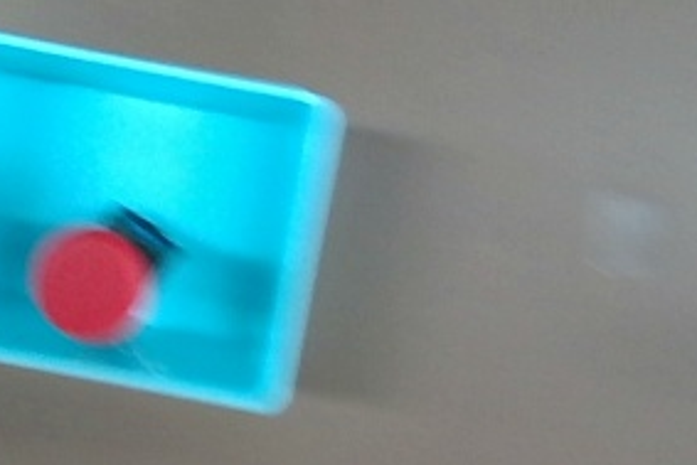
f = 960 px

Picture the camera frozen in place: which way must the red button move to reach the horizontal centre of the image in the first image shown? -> right
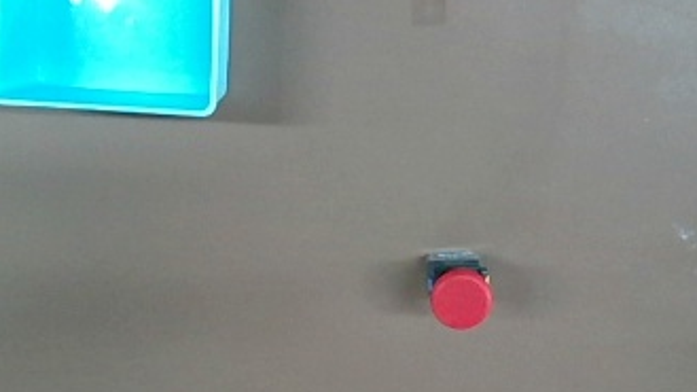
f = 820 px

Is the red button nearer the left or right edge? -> right
